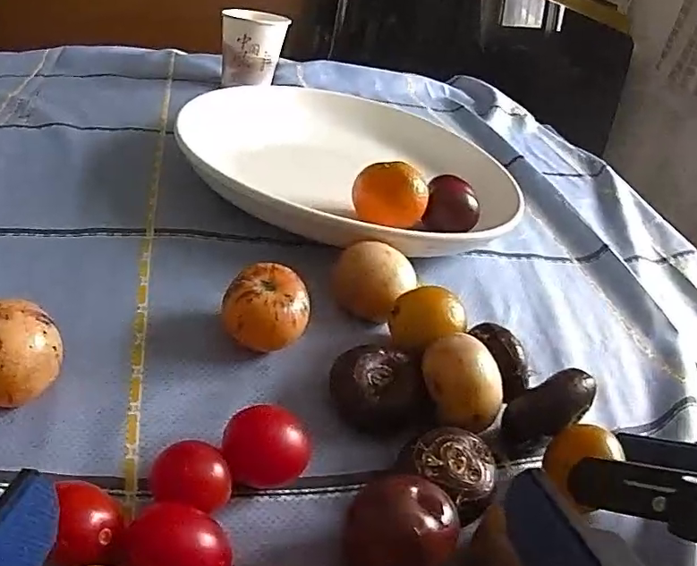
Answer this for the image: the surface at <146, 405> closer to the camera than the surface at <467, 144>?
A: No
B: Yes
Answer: B: Yes
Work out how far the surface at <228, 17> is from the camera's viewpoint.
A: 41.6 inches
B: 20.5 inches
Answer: B: 20.5 inches
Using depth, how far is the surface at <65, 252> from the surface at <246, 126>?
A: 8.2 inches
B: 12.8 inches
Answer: A: 8.2 inches
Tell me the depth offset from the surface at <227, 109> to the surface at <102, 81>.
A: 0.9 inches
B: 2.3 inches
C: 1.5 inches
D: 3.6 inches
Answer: D: 3.6 inches
